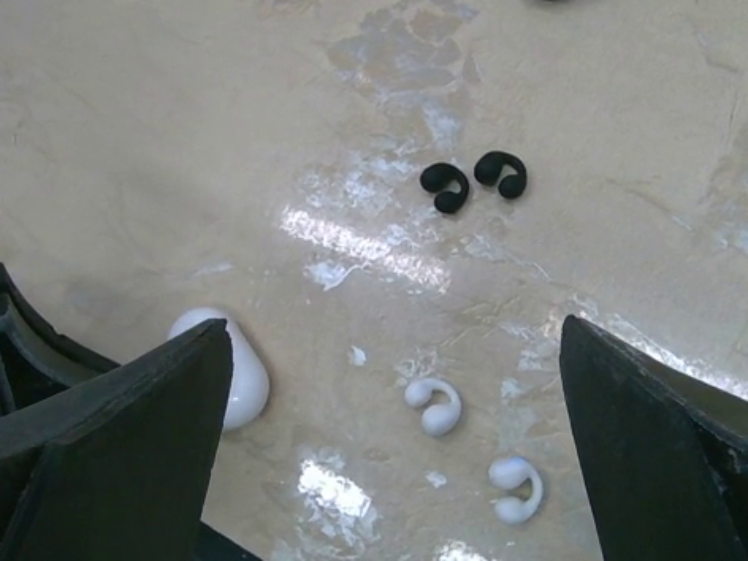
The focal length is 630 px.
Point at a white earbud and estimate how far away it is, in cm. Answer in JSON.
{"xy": [441, 417], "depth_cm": 28.2}
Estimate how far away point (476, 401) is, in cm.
29.3
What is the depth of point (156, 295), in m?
0.36
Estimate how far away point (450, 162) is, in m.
0.33
